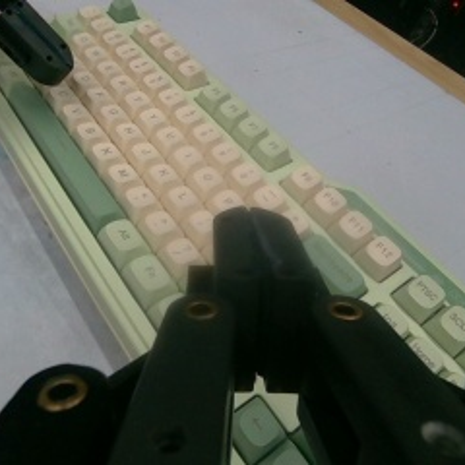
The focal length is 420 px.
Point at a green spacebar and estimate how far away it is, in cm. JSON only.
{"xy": [99, 208], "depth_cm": 20.4}
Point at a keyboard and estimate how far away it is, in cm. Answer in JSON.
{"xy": [142, 148], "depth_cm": 23.3}
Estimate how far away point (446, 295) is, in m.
0.20
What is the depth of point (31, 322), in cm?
19.1
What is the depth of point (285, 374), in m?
0.08
